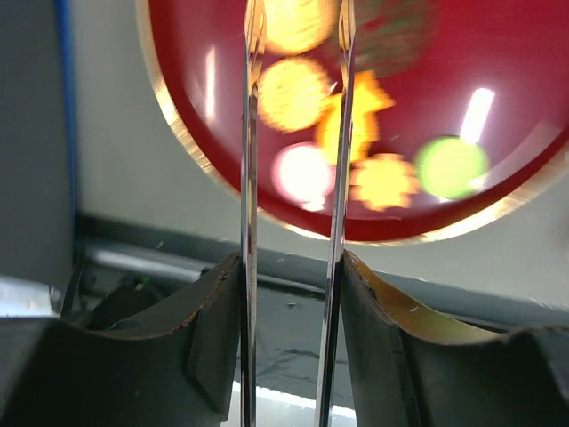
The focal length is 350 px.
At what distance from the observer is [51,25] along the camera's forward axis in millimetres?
254

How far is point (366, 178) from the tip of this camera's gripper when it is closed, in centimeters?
12.1

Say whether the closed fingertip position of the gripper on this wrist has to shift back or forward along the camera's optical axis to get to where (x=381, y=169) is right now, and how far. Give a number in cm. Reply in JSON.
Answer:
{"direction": "forward", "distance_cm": 9.5}

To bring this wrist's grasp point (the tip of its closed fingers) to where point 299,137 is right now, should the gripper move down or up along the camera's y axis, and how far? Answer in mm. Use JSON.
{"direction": "up", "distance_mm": 76}

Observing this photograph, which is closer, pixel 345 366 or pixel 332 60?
pixel 332 60

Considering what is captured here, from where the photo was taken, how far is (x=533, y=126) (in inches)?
9.10

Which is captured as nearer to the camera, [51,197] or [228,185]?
[228,185]

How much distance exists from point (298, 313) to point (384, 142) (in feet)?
0.551

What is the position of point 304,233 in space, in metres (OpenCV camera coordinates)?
(0.012, 0.015, 0.264)

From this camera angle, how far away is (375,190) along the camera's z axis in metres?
0.251

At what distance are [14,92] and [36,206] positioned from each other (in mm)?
94

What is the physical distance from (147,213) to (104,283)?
85mm

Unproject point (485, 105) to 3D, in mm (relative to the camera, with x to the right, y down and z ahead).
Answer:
(132, -73, 231)

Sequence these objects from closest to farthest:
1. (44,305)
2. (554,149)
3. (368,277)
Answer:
1. (368,277)
2. (554,149)
3. (44,305)

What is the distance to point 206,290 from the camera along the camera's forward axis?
99 millimetres

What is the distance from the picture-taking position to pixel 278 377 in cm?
33.9

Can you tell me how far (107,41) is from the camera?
0.257m

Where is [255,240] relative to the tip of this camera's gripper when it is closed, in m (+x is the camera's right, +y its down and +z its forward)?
(-0.029, 0.003, 0.140)

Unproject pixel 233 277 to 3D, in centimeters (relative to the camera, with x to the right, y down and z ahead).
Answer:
(-1.9, 2.2, 11.8)

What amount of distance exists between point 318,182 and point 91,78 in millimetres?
195

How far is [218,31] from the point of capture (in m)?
0.240

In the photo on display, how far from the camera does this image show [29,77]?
0.266 meters

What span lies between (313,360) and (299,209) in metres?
0.154

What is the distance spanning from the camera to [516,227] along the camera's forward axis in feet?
0.859

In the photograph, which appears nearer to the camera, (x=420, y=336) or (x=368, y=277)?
(x=420, y=336)

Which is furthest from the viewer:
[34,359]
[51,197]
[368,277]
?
[51,197]

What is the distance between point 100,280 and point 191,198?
12.7 cm
